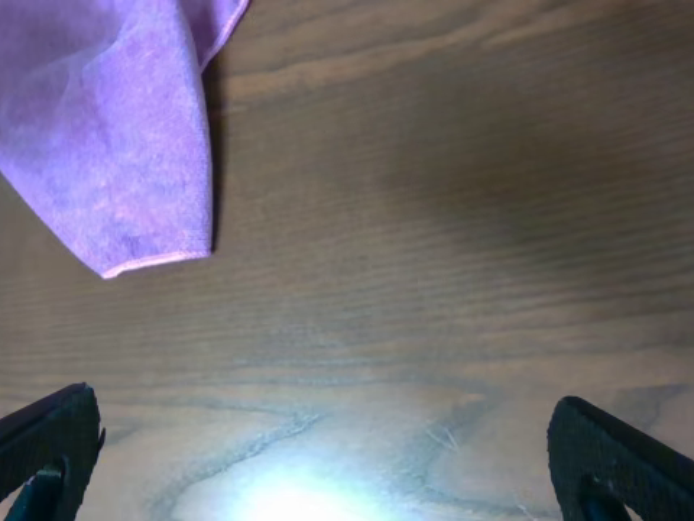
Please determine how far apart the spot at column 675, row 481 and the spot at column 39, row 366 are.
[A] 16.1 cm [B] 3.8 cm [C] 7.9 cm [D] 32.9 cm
[D]
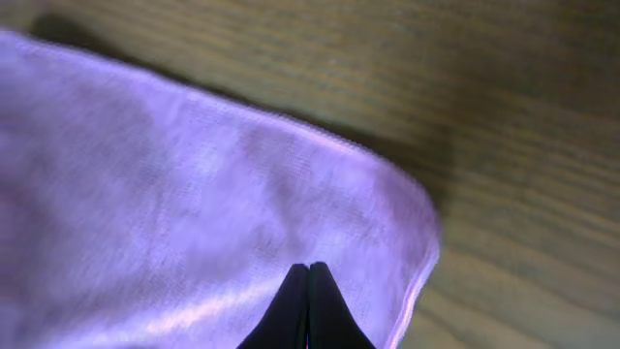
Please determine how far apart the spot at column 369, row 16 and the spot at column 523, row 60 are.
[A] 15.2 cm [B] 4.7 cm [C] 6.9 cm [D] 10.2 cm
[C]
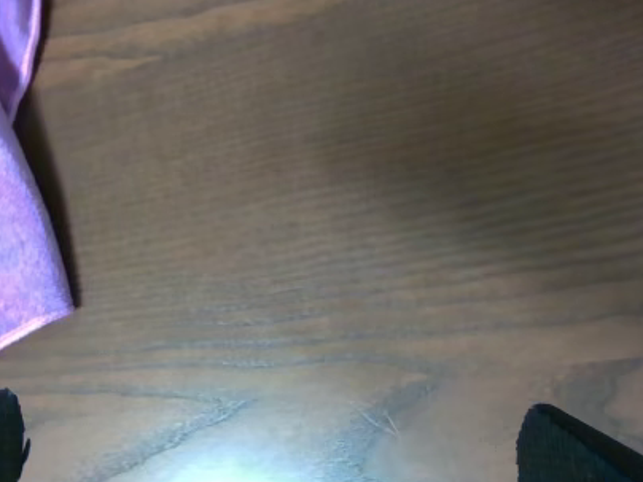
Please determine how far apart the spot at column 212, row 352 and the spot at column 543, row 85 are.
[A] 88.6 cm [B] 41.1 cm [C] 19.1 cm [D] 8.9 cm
[C]
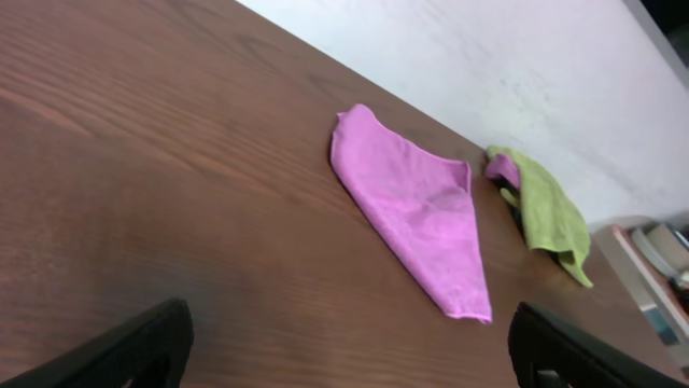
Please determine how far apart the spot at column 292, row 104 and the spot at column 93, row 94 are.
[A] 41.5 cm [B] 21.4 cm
[B]
